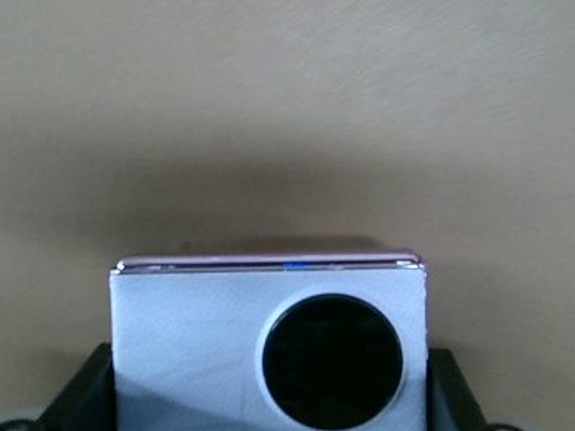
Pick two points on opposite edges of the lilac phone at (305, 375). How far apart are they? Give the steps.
Real size ≈ 7.1 cm
Opposite edges: (115, 380), (425, 372)
Size in the image = √((425 − 115)² + (380 − 372)²) = 310 px
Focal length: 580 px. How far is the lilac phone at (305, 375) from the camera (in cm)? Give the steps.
Distance = focal length × real size / size in the image = 580 × 7.1 / 310 = 13.3 cm
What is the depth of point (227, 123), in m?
0.161
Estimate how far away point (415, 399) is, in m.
0.130
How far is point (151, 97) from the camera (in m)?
0.160
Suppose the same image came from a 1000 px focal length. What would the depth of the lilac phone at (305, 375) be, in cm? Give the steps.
Distance = focal length × real size / size in the image = 1000 × 7.1 / 310 = 22.9 cm
